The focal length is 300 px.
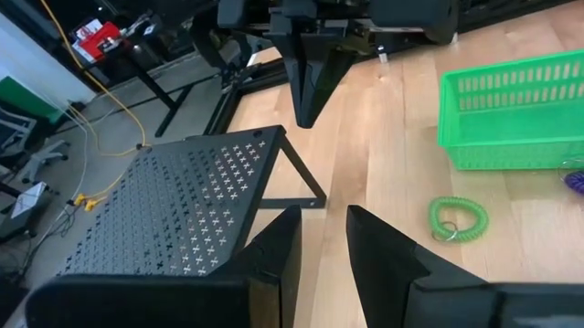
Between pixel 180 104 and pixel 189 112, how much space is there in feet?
0.88

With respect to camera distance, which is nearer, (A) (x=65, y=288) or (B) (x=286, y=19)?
(A) (x=65, y=288)

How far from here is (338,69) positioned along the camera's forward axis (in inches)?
8.97

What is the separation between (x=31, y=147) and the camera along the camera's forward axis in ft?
10.83

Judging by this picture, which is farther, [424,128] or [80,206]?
[80,206]

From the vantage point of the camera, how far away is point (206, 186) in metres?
0.28

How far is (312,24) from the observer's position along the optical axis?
8.63 inches

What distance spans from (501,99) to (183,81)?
3134mm

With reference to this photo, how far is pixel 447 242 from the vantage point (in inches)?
11.08

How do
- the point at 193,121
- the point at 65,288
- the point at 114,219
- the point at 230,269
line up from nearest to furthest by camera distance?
the point at 65,288 → the point at 230,269 → the point at 114,219 → the point at 193,121

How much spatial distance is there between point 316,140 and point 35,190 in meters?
3.53

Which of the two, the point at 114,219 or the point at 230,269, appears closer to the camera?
the point at 230,269

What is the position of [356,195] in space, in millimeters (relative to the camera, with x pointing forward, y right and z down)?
(363, 80, 39)

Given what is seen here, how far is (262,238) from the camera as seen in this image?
0.08 meters

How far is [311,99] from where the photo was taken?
22.0 centimetres

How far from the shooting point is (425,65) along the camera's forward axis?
45.7cm

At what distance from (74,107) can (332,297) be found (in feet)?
13.97

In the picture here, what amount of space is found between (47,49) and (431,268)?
4152mm

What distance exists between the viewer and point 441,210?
1.001 feet

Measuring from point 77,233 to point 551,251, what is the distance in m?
2.81

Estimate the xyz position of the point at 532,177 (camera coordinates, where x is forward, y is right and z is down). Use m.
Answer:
(0.284, 0.235, 0.013)

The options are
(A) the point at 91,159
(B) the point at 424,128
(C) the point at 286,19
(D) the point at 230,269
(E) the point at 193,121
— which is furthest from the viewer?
(A) the point at 91,159

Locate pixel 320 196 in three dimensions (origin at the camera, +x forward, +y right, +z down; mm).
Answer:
(379, 36, 42)
